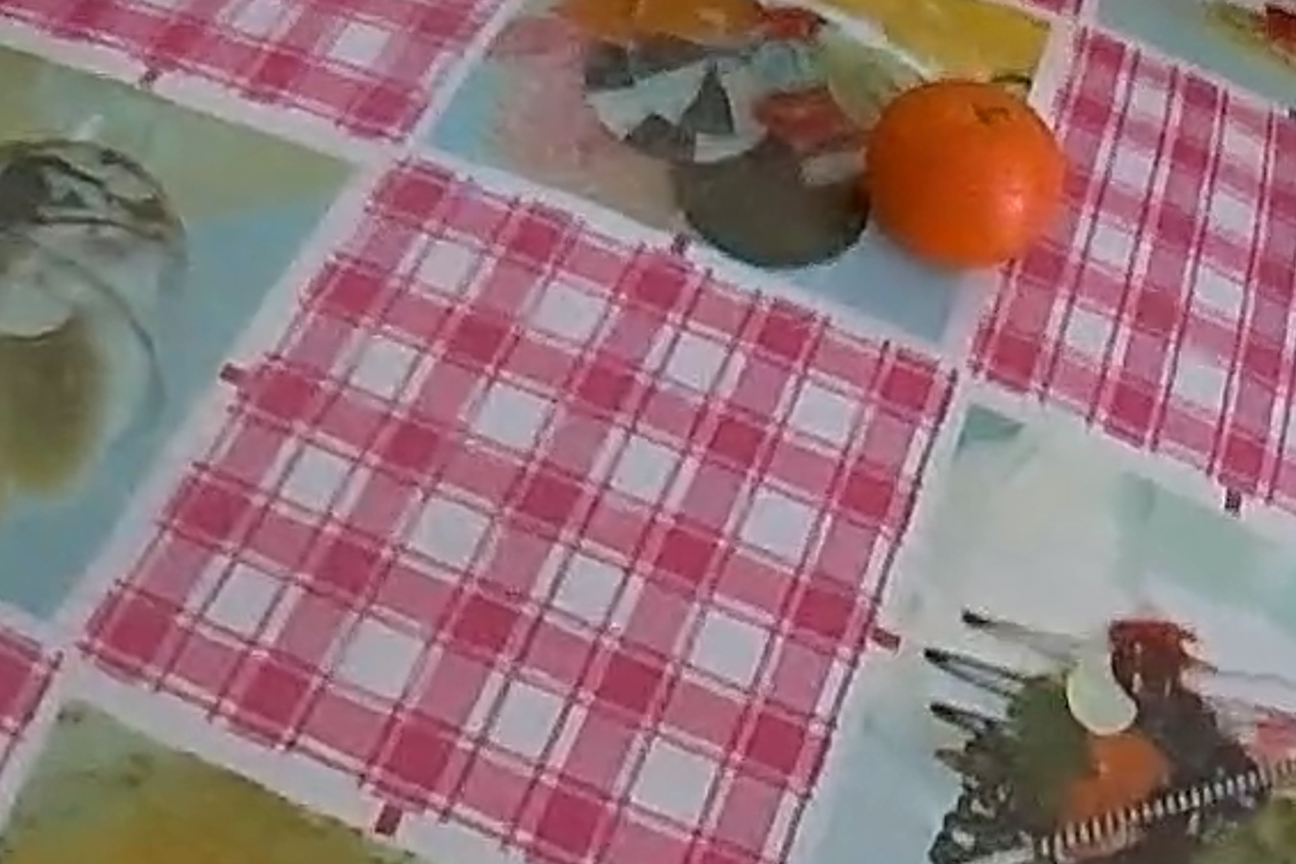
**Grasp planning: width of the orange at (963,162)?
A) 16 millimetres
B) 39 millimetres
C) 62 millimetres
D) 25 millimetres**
B

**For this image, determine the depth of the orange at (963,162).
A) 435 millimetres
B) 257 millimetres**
B

